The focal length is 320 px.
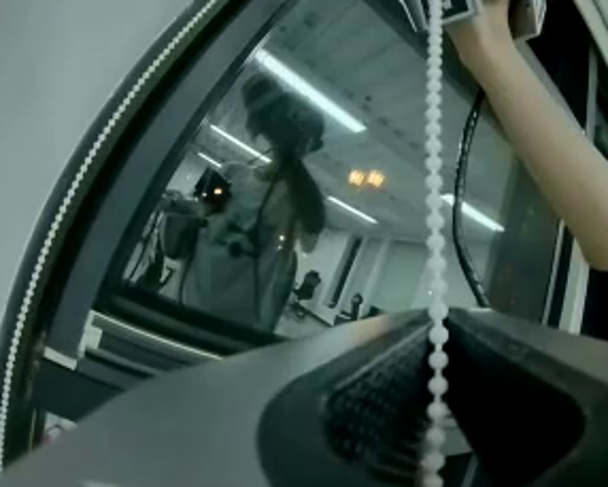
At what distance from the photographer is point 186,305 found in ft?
1.110

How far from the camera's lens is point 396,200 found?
0.392 metres

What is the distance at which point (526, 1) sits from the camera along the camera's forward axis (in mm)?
185

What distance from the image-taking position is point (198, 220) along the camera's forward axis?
0.324 m

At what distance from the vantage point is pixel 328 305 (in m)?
0.381

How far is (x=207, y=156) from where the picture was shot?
31.3cm

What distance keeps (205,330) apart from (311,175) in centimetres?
19.2

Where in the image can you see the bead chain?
(434,147)

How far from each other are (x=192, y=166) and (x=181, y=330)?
157 mm

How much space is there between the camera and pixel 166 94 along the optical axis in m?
0.282

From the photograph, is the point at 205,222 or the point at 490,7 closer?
the point at 490,7

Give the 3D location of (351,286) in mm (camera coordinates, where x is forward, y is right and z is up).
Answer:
(386, 53, -50)

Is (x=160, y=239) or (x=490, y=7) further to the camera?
(x=160, y=239)

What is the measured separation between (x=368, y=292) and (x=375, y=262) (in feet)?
0.120

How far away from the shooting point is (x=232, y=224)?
335 mm

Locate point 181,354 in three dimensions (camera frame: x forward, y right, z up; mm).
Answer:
(345, -124, -110)

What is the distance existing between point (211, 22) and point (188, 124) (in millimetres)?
99

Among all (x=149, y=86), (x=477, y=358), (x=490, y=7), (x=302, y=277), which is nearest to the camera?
(x=477, y=358)
